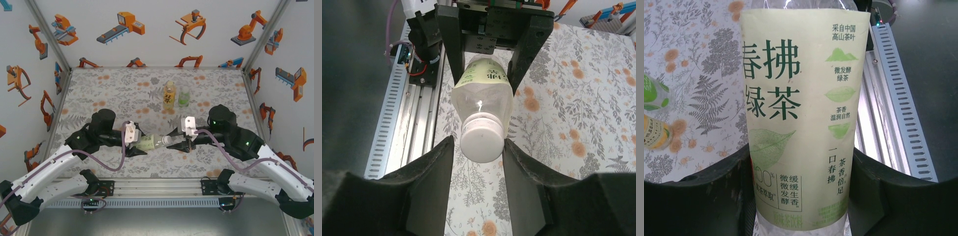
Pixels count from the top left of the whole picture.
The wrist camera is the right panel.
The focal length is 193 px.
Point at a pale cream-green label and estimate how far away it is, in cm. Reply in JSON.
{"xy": [801, 123], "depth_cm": 7.8}
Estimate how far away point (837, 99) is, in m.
0.08
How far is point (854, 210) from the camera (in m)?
0.10
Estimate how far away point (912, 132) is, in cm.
35.8
